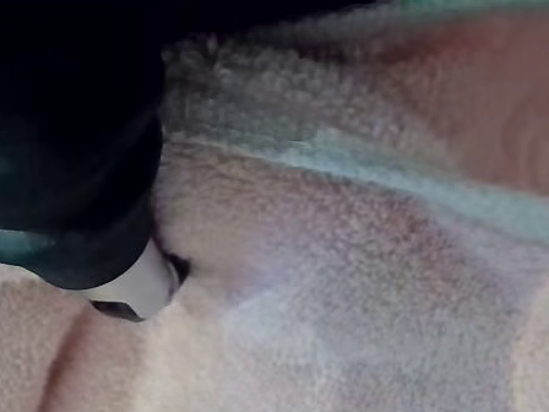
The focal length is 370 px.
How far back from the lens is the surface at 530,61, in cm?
13.4 cm.
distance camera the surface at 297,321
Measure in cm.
Approximately 10.3 cm.
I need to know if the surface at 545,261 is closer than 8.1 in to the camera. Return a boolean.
true
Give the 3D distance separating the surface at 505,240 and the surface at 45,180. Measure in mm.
Approximately 126 mm.
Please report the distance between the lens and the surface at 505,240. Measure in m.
It's about 0.122 m away.
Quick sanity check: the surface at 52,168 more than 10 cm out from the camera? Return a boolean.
false
